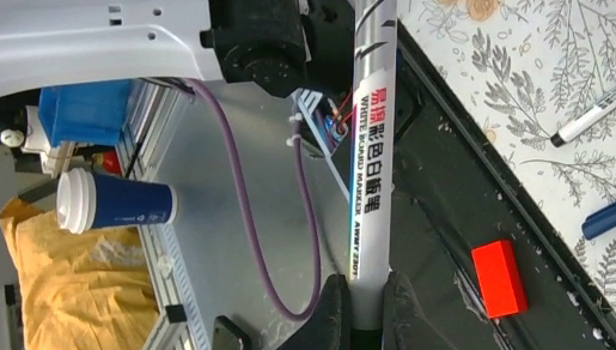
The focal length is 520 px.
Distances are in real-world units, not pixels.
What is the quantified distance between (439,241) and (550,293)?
98 millimetres

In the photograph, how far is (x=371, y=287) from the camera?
0.402ft

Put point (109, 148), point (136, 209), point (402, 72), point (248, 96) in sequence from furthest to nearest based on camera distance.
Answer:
point (109, 148), point (136, 209), point (248, 96), point (402, 72)

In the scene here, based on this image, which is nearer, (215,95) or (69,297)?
(215,95)

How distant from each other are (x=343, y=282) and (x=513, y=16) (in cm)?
31.0

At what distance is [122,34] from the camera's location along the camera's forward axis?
1.294ft

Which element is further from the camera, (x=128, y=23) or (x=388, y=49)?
(x=128, y=23)

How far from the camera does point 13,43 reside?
15.32 inches

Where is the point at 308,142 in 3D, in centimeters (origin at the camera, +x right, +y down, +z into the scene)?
(0.2, -3.4, 55.6)

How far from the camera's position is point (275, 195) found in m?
0.601

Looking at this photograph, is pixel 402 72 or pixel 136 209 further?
pixel 136 209

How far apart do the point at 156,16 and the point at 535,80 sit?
0.274 meters

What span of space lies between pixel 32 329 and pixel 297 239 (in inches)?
38.31

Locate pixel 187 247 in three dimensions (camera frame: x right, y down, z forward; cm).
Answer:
(-17.5, 10.8, 78.4)

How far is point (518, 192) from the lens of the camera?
0.351m

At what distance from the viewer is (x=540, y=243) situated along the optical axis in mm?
333

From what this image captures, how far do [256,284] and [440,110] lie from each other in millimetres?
323

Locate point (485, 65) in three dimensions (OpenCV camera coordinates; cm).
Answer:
(13.3, -8.2, 38.2)

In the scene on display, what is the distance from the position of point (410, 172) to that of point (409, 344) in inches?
14.06

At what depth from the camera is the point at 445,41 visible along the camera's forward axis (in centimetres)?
41.6

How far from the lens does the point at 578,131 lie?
313 mm

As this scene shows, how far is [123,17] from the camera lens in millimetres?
396

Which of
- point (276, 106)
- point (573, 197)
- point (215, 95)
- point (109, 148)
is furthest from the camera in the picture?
point (109, 148)
